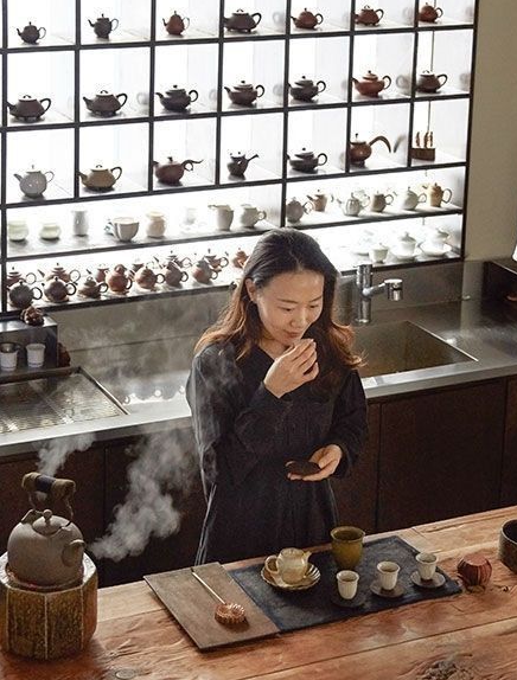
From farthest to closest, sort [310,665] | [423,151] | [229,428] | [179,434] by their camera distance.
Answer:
[423,151]
[179,434]
[229,428]
[310,665]

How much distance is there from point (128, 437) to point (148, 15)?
1.53 m

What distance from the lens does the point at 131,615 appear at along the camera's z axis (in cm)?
338

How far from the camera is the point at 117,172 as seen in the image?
5.29 metres

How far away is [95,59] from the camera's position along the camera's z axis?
17.3 feet

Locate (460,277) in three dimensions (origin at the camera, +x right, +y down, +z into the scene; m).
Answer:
(0.84, -0.26, 6.06)

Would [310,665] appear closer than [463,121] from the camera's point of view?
Yes

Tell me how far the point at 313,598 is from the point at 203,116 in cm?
238

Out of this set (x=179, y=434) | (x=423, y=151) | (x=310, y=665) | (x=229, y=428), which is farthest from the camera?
(x=423, y=151)

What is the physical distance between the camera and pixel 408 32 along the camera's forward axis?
222 inches

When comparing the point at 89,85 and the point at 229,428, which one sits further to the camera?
the point at 89,85

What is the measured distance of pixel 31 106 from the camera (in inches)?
197

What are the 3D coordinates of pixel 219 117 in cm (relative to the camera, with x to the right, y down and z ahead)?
(-14, -82, 535)

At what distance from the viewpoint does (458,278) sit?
19.9 feet

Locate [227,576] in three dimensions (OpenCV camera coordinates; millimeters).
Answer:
(-77, 582, 3565)

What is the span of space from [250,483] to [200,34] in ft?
6.74

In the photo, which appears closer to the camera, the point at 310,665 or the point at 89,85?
the point at 310,665

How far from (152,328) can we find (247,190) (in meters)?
0.69

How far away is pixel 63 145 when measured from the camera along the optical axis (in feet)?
17.2

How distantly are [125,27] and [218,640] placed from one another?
272cm

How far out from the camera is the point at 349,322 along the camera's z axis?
19.0ft

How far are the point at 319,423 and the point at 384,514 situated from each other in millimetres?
1451

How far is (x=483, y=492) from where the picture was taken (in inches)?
215
